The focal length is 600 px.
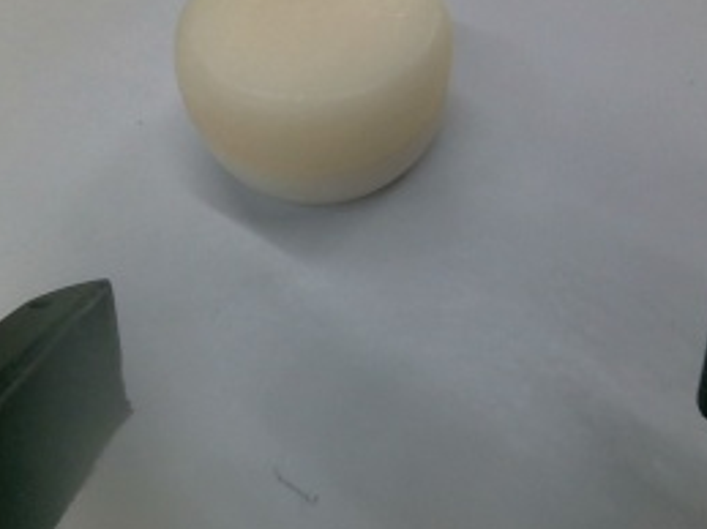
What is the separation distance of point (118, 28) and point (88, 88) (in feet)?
0.086

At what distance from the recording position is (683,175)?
146 millimetres

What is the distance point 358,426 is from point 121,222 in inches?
3.25

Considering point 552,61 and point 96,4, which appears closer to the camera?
point 552,61

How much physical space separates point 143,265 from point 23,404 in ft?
0.277

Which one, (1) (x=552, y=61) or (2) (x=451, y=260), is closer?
(2) (x=451, y=260)

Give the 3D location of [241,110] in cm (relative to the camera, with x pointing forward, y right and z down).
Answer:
(12.6, -2.4, -3.3)

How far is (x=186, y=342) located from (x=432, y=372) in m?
0.057

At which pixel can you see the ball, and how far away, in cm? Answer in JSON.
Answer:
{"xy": [315, 64], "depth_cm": 12.4}

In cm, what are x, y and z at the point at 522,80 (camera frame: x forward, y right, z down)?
(16.5, 4.7, -5.1)

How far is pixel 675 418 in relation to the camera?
0.392 feet

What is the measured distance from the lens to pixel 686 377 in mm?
123

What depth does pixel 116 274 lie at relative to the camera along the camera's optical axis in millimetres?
148

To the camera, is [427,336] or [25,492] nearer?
[25,492]

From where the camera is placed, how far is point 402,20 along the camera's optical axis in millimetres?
128

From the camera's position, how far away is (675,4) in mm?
173

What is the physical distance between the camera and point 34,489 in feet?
0.228

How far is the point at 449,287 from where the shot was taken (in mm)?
138
